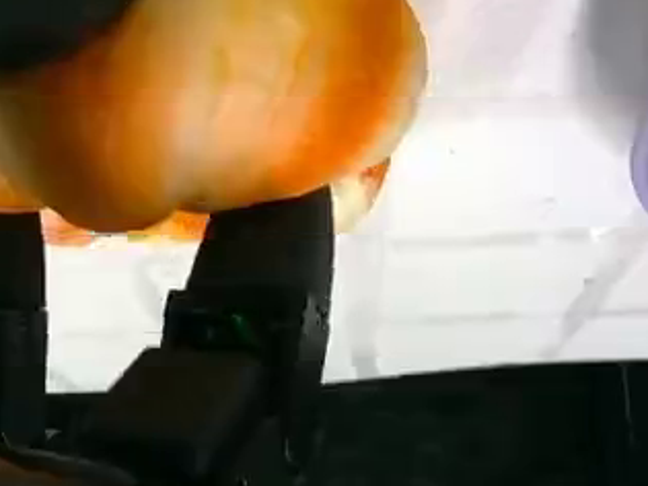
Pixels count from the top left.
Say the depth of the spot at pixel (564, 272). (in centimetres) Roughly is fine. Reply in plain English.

From the lens, the spot at pixel (564, 272) is about 31 cm away.

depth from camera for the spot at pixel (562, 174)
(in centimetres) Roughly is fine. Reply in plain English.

In camera coordinates, the spot at pixel (562, 174) has a depth of 24 cm.

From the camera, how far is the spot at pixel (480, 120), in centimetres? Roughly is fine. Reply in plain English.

In camera coordinates, the spot at pixel (480, 120) has a depth of 21 cm.

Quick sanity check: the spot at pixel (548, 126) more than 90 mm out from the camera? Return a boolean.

true

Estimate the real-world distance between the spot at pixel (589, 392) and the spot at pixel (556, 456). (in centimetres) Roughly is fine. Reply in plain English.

The estimated distance from the spot at pixel (556, 456) to the spot at pixel (589, 392) is 6 cm.

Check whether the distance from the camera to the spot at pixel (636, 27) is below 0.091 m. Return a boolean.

false

